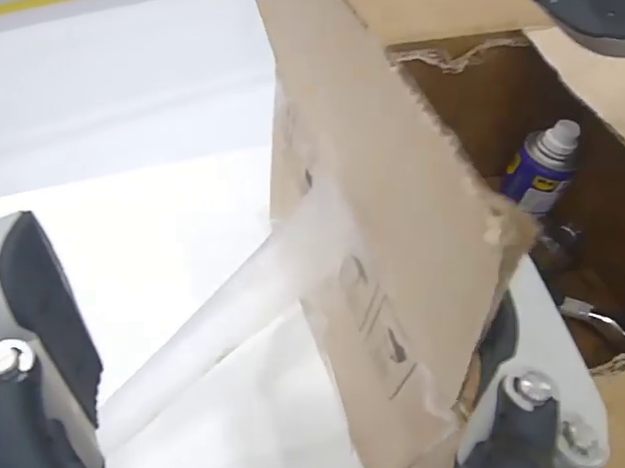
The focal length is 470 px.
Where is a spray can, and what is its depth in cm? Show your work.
Pixel: (544, 164)
Edge pixels: (520, 150), (571, 179)
Size in pixels = √((571 − 520)² + (179 − 150)²) = 59 px
Actual size ≈ 4.1 cm
Depth = focal length × actual size ÷ size in pixels = 470 × 4.1 ÷ 59 = 32.7 cm
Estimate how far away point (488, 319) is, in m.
0.103
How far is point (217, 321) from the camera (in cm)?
25.0
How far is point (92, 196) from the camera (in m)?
0.441
